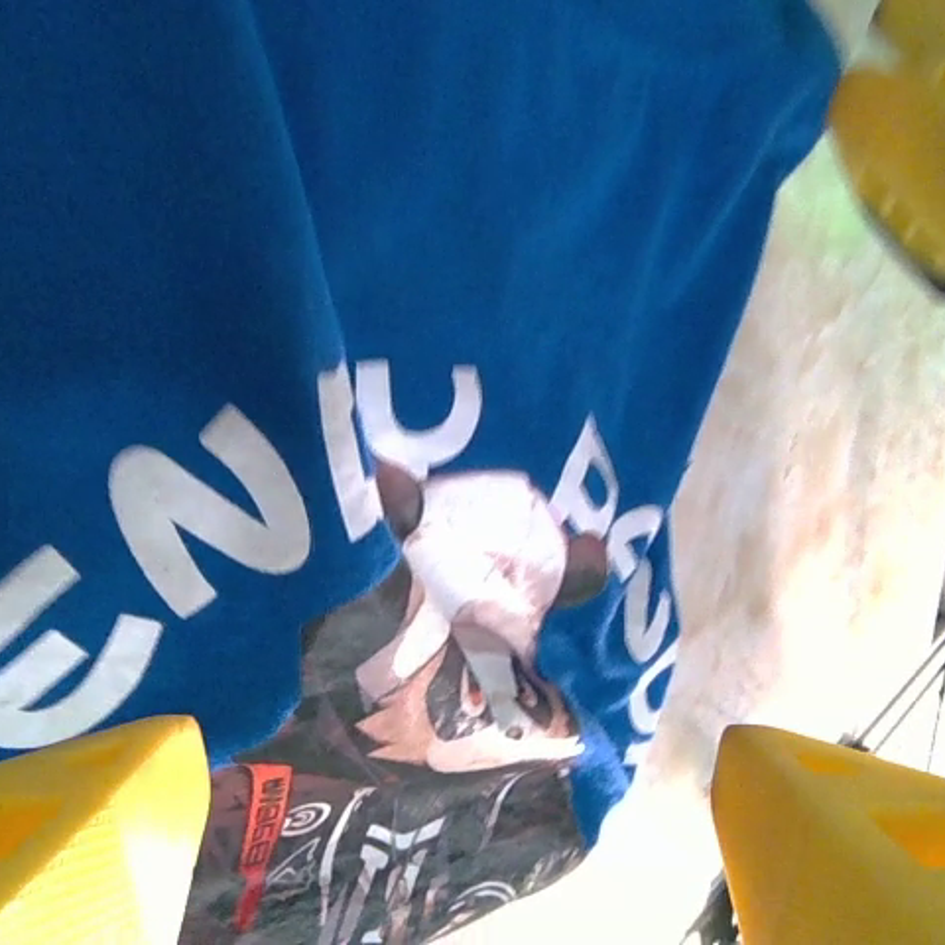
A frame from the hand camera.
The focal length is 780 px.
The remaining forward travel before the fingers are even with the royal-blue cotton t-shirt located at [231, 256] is 48 millimetres.
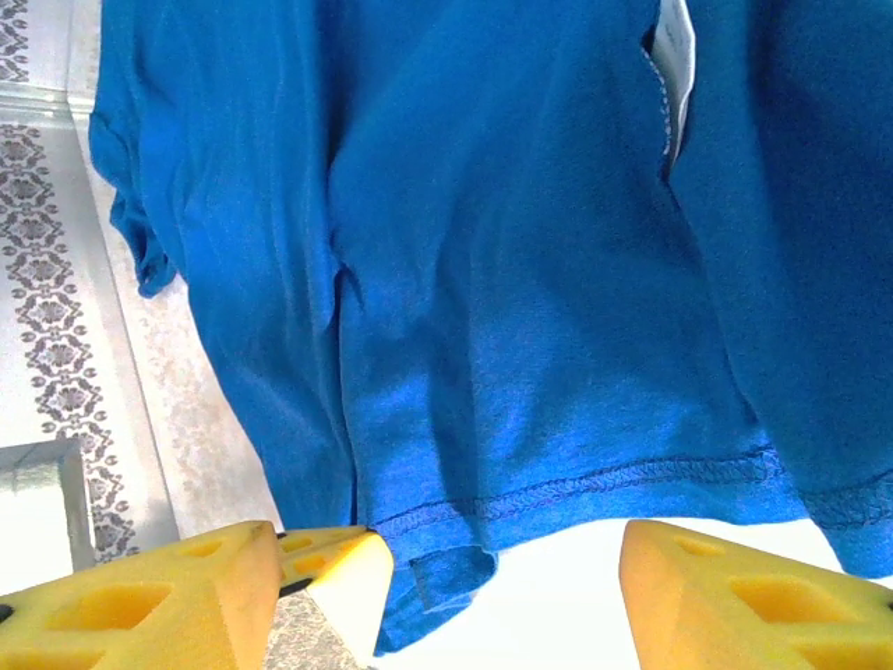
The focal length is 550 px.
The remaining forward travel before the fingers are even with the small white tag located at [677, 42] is 63 millimetres.
